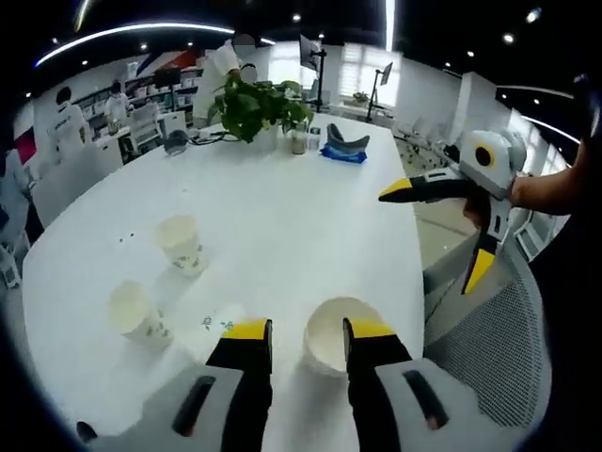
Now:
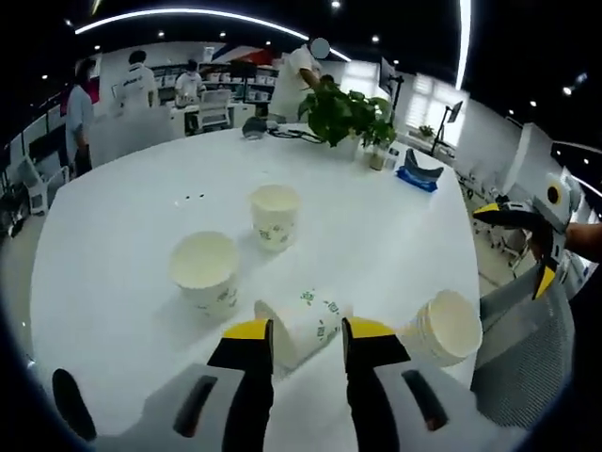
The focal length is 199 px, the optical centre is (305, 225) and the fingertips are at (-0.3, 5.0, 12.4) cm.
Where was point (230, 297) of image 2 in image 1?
[158, 330]
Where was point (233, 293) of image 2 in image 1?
[159, 327]
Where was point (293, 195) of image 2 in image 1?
[192, 223]
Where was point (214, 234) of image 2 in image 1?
[130, 281]
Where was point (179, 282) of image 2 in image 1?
[115, 328]
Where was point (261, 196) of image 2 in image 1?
[162, 233]
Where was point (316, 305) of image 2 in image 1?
[214, 328]
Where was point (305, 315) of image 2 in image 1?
[205, 339]
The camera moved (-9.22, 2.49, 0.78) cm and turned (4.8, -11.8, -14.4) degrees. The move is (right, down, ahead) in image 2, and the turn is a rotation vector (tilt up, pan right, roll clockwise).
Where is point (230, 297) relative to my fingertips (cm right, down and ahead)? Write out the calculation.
Match in image 1: (158, 330)
Lens distortion: too large to triangulate
Depth by eye ~ 17.8 cm
Right of the camera ~ -7.4 cm
Down from the camera ~ 7.1 cm
Offset = (right, down, depth) - fingertips = (-7.4, 7.1, 17.8) - (-0.3, 5.0, 12.4) = (-7.1, 2.1, 5.4) cm
Between the fingers? no
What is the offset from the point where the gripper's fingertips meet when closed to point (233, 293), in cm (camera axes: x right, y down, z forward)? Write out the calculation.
Match in image 1: (159, 327)
Lens distortion: too large to triangulate
Depth by eye ~ 18.3 cm
Right of the camera ~ -7.2 cm
Down from the camera ~ 6.8 cm
Offset = (right, down, depth) - fingertips = (-7.2, 6.8, 18.3) - (-0.3, 5.0, 12.4) = (-6.9, 1.8, 5.9) cm
Between the fingers? no
